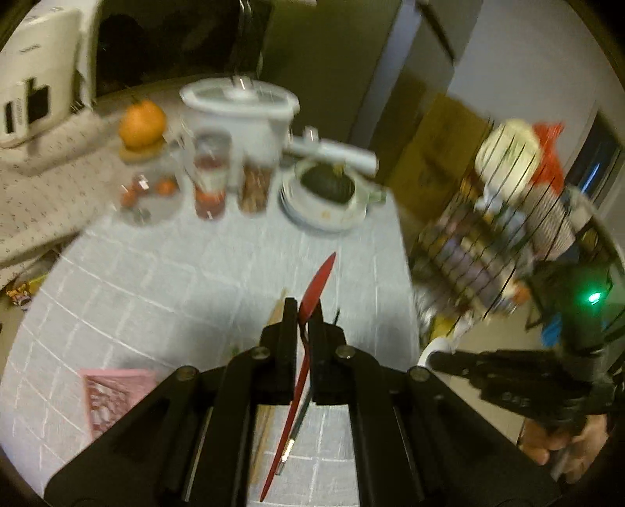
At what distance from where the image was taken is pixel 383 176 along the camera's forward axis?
1.02 m

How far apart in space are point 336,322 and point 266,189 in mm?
247

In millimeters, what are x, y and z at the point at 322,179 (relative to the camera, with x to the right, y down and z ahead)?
(35, -113, 394)

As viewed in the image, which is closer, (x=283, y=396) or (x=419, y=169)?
(x=283, y=396)

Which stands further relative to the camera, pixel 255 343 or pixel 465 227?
pixel 465 227

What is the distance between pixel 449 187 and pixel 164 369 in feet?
3.74

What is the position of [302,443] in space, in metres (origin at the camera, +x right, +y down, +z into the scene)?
(0.000, 0.229, 0.209)

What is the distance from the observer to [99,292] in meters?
0.25

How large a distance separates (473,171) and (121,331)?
0.70 m

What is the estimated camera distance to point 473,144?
688 millimetres

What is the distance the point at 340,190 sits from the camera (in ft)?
1.30

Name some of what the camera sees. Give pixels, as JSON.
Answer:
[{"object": "red spoon", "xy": [317, 286]}]

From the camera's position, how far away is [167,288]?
0.964 feet

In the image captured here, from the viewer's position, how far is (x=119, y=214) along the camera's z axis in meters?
0.34

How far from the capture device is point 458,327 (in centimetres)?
52.8

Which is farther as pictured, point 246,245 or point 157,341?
point 246,245

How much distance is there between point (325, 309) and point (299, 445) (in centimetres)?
19.8

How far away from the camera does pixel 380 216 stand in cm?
54.1
